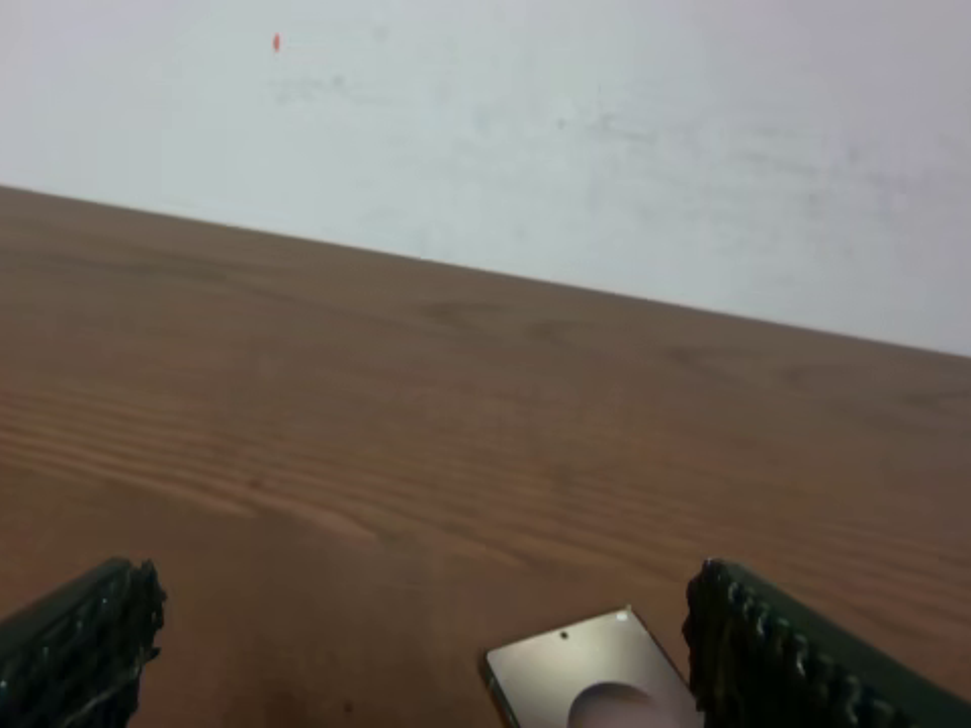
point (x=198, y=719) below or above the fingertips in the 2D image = below
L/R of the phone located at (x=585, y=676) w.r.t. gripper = right
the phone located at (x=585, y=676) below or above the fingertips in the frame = below
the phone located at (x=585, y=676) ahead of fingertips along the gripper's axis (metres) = 0.11
